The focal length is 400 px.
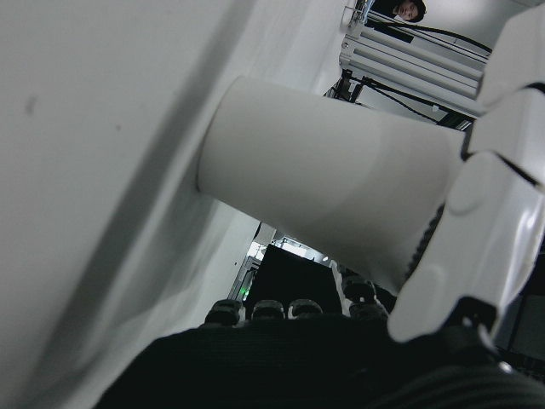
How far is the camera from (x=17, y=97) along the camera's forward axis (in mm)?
55

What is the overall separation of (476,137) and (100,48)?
0.078 metres

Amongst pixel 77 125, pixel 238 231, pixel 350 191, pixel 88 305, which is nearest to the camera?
pixel 77 125

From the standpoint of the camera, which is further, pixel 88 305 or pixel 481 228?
pixel 88 305

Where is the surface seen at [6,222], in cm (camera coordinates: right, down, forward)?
(-4.3, 0.2, 6.3)

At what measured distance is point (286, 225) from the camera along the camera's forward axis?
147 millimetres

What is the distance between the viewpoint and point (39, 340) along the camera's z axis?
0.089 m

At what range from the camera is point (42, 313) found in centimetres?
8.5

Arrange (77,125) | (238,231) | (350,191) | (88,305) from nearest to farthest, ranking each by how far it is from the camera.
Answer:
1. (77,125)
2. (88,305)
3. (350,191)
4. (238,231)

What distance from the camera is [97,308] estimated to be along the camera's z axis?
0.372ft

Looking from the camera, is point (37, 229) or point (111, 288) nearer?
point (37, 229)

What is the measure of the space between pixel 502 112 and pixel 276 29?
0.129 m

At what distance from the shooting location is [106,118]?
7.9 centimetres

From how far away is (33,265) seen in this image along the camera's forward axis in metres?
0.075

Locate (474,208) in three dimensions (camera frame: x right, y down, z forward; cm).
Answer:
(4.1, 0.0, 8.0)

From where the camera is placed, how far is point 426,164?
125 mm

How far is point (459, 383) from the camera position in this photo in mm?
67

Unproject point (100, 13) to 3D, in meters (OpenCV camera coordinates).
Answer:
(-0.028, -0.032, 0.065)

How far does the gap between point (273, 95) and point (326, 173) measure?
0.038 metres

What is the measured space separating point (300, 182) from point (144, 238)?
0.179 ft

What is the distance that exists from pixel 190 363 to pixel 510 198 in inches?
3.00

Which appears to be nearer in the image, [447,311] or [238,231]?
[447,311]

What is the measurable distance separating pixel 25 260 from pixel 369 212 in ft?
0.308
